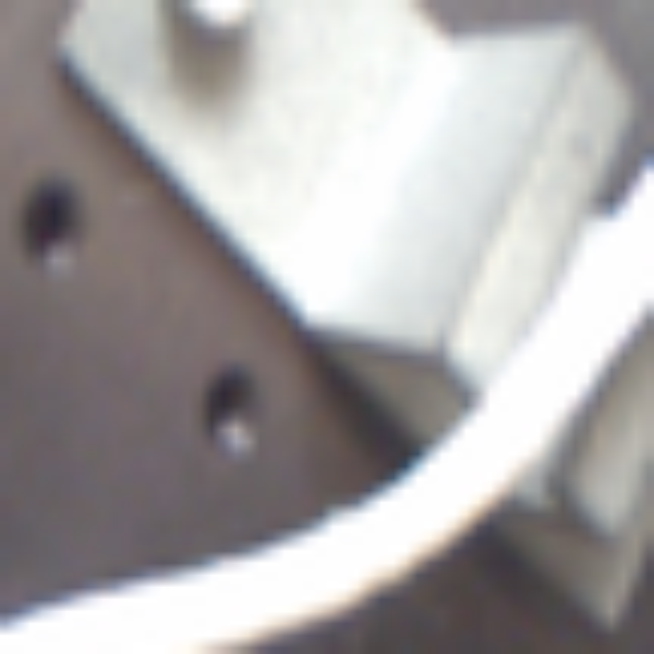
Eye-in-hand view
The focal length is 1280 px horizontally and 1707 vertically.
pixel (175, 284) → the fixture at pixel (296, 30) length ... 2.4 cm
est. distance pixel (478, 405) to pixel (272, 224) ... 2.7 cm
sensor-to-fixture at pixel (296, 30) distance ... 13.2 cm
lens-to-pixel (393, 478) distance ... 14.5 cm
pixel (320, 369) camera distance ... 14.0 cm
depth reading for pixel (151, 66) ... 12.4 cm
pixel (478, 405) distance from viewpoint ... 11.9 cm
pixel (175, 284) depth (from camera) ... 13.1 cm
